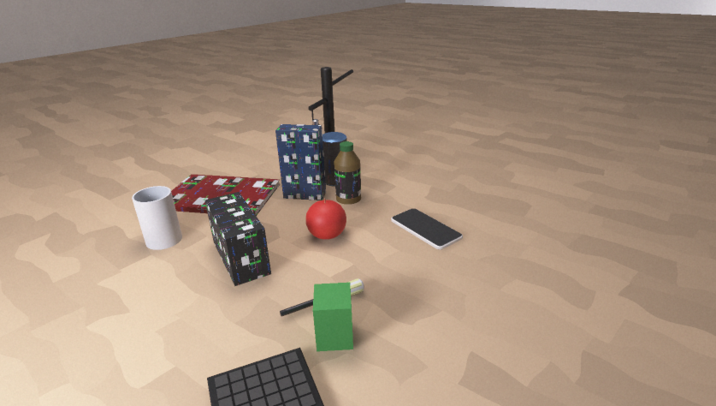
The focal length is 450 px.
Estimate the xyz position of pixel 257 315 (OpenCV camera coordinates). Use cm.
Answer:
(-16.2, 18.1, 72.0)

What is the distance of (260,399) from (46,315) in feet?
1.402

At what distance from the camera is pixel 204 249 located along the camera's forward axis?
2.916ft

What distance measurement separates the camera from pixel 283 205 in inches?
40.89

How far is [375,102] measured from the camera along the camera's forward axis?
5.777 feet

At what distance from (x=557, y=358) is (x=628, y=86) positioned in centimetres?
166.4

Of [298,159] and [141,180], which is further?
[141,180]

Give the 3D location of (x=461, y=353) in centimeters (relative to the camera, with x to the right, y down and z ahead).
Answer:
(14.8, 21.5, 64.2)

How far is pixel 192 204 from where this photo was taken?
1028 mm

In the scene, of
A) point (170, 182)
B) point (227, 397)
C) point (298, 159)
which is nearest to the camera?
point (227, 397)

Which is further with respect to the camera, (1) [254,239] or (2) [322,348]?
(1) [254,239]

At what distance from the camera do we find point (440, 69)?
223.2cm

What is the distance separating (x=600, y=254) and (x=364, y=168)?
603mm

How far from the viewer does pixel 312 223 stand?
873 millimetres

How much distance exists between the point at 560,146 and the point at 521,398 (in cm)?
93.4

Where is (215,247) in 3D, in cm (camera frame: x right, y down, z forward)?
(-28.3, 9.0, 89.3)

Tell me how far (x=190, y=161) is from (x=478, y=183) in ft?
2.634

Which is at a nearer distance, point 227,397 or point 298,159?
point 227,397

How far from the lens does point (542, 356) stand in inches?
24.91

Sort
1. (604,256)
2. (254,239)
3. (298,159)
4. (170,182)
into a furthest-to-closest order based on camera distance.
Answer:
(170,182) → (298,159) → (604,256) → (254,239)

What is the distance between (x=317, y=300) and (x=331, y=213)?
0.868ft

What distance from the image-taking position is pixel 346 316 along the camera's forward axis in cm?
62.2

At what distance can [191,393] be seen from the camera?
1.946 feet
